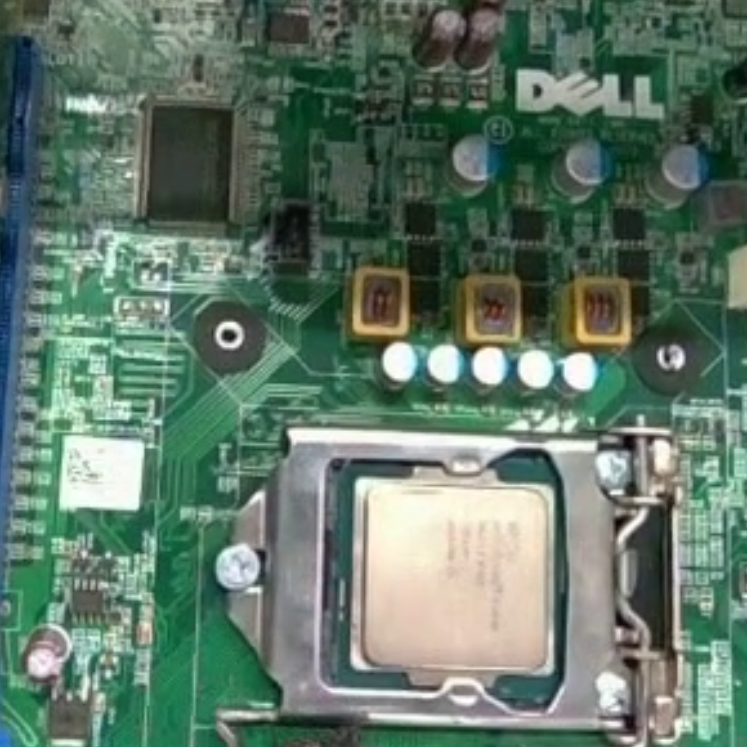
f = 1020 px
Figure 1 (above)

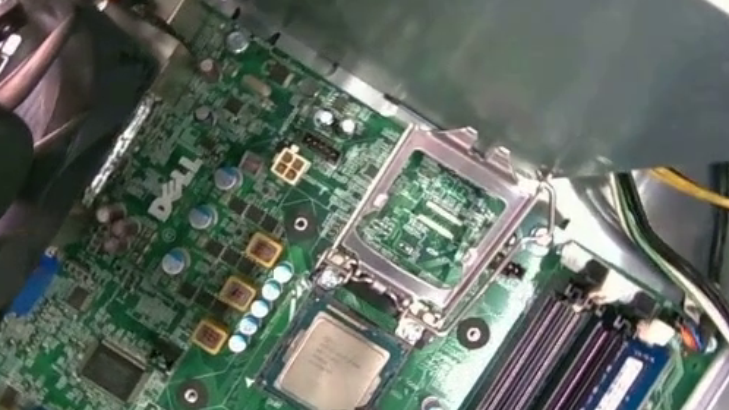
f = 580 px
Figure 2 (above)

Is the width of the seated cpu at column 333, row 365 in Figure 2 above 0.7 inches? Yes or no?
Yes.
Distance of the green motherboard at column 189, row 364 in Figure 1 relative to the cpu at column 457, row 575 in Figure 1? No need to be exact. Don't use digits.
Two inches.
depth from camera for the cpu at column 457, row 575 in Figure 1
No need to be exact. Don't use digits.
Six inches.
